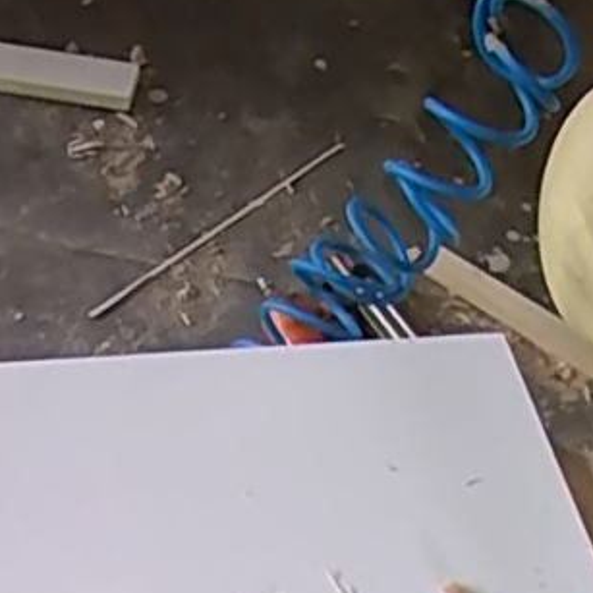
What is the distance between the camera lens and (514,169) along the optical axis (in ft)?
3.697

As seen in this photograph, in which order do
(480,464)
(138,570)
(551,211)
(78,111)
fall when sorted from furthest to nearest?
1. (78,111)
2. (551,211)
3. (480,464)
4. (138,570)

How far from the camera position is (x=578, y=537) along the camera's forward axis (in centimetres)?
57.7

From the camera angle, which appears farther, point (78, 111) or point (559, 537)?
point (78, 111)

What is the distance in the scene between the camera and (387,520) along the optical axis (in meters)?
0.570

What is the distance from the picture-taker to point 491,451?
601 mm

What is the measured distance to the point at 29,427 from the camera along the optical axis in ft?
1.853

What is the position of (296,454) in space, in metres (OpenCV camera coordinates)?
(0.000, 0.082, 0.583)

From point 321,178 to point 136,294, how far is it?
23.2 cm

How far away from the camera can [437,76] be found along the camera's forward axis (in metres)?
1.191

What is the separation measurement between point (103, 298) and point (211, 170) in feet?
0.636

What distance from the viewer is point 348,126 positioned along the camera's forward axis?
1.132 meters

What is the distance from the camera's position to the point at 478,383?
0.624 metres

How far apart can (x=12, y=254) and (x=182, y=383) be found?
41.6 cm

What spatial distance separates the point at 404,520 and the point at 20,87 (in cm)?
67.4

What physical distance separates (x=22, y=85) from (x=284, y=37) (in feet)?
0.971

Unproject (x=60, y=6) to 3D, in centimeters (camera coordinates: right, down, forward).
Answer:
(-25.3, -31.1, 114.9)

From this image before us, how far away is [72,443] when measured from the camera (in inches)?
22.26

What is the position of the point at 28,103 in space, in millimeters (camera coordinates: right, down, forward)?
(-265, -190, 1062)

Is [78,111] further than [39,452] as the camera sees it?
Yes

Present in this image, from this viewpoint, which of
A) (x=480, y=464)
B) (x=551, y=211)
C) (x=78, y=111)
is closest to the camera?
(x=480, y=464)

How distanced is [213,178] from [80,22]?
0.834ft

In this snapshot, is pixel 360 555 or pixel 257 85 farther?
pixel 257 85
